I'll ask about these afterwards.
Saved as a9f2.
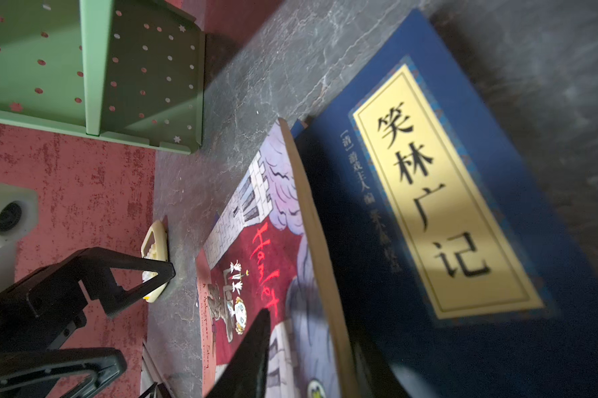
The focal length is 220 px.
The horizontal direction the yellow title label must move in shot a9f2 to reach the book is left.
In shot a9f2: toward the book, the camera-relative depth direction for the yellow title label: farther
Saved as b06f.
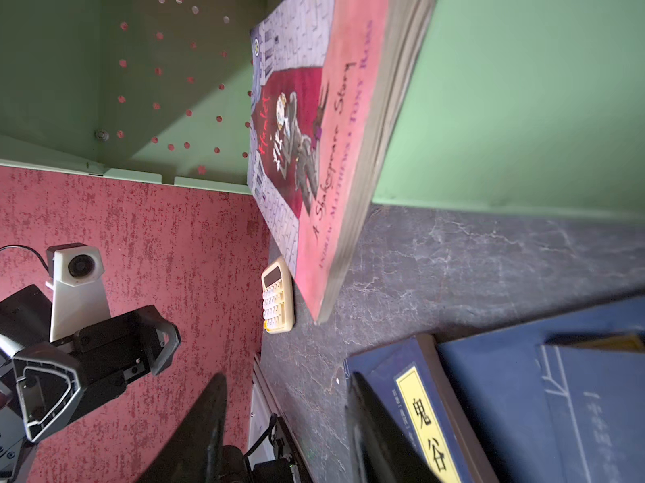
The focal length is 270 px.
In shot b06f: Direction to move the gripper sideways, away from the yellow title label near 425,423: left.
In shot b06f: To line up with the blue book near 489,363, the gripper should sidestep right.
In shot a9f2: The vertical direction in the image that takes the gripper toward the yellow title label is up.
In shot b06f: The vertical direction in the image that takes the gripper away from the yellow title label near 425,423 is up.
